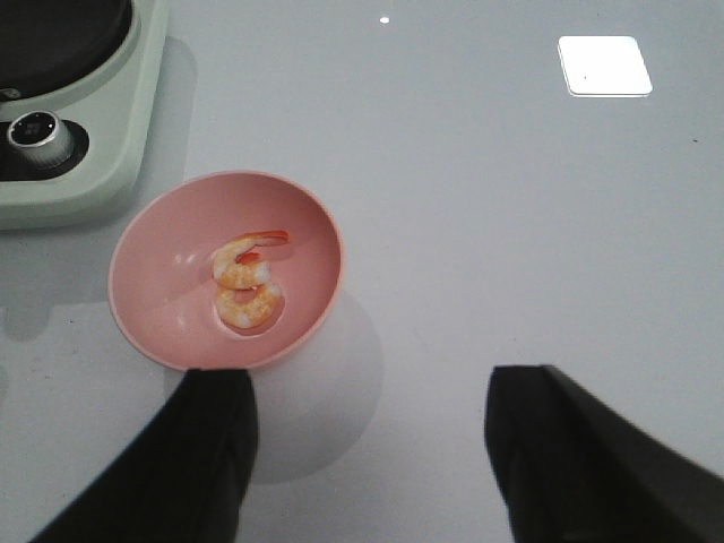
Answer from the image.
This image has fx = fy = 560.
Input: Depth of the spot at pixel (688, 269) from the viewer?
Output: Roughly 0.385 meters from the viewpoint.
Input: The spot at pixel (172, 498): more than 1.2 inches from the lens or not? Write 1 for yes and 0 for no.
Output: 1
